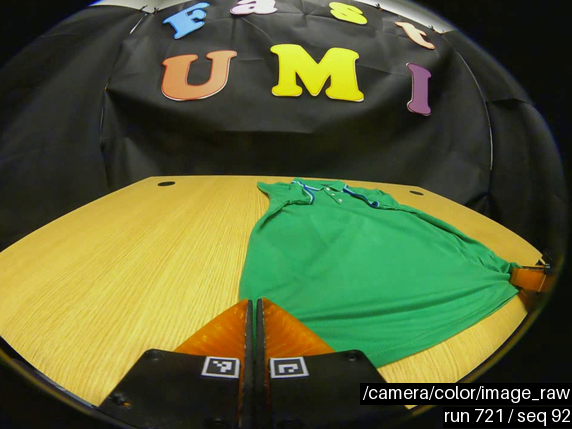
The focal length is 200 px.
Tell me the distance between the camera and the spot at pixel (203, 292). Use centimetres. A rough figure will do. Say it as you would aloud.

Fifteen centimetres.

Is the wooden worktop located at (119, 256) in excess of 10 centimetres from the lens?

Yes.

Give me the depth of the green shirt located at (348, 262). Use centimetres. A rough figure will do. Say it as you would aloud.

Twenty-one centimetres.

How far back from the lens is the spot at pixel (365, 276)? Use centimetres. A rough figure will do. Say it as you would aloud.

Nineteen centimetres.

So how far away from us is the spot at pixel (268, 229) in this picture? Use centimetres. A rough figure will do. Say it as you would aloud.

Twenty-seven centimetres.

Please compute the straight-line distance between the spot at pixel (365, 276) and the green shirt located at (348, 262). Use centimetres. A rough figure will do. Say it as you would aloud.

Three centimetres.

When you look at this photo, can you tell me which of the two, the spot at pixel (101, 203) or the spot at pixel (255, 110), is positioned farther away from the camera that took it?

The spot at pixel (255, 110).

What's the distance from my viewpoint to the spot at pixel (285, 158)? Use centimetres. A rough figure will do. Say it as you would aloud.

Sixty-six centimetres.

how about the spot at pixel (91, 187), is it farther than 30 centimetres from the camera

Yes.

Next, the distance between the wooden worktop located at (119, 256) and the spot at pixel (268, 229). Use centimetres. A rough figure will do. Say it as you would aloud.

Twenty centimetres.

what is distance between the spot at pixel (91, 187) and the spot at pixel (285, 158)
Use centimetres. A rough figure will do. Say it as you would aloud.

Seventy-seven centimetres.

